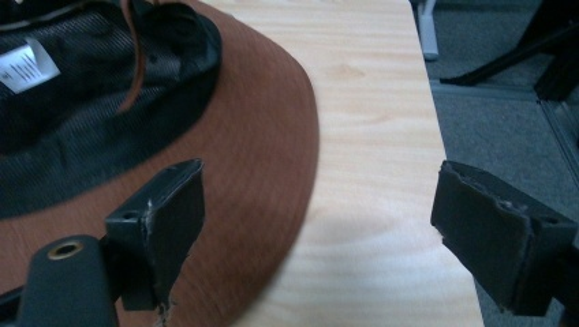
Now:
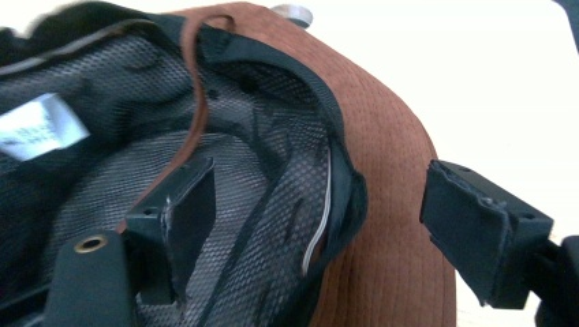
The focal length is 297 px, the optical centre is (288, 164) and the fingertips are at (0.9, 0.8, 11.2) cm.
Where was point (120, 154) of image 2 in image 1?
[88, 103]
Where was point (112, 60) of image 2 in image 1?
[78, 27]
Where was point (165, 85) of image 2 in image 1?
[117, 48]
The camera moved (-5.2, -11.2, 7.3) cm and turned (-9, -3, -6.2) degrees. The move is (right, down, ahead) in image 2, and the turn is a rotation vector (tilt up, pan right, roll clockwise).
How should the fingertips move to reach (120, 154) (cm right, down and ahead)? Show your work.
Match in image 1: (88, 103)
Lens distortion: small
Without the rotation = (88, 103) rotated by (9, 3, 6.2) degrees = (111, 34)
Shift in y = 34 - 154 = -120 px
Pixels from centre = 34 - 164 = -130 px
Depth = (focal length * move down - pixels from centre * move ahead) / shift = (297 * (-11.2) - (-130) * 7.3) / (-120) = (-3326.4 - (-949)) / (-120) = -2377.4 / (-120) = 19.8 cm
Right of the camera = (x - centre x) * depth / focal length = (120 - 288) * 19.8 / 297 = -11.2 cm
Down from the camera = (y - centre y) * depth / focal length = (154 - 164) * 19.8 / 297 = -0.7 cm
From the fingertips = (right, down, depth) - fingertips = (-11.2, -0.7, 19.8) - (0.9, 0.8, 11.2) = (-12.1, -1.5, 8.6) cm
Between the fingers? no
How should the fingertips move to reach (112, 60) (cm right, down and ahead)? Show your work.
Match in image 1: (78, 27)
Lens distortion: small
Without the rotation = (78, 27) rotated by (9, 3, 6.2) degrees = (101, -52)
Shift in y = -52 - 60 = -112 px
Pixels from centre = -52 - 164 = -216 px
Depth = (focal length * move down - pixels from centre * move ahead) / shift = (297 * (-11.2) - (-216) * 7.3) / (-112) = (-3326.4 - (-1576.8)) / (-112) = -1749.6 / (-112) = 15.6 cm
Right of the camera = (x - centre x) * depth / focal length = (112 - 288) * 15.6 / 297 = -9.2 cm
Down from the camera = (y - centre y) * depth / focal length = (60 - 164) * 15.6 / 297 = -5.5 cm
From the fingertips = (right, down, depth) - fingertips = (-9.2, -5.5, 15.6) - (0.9, 0.8, 11.2) = (-10.1, -6.3, 4.4) cm
Between the fingers? no
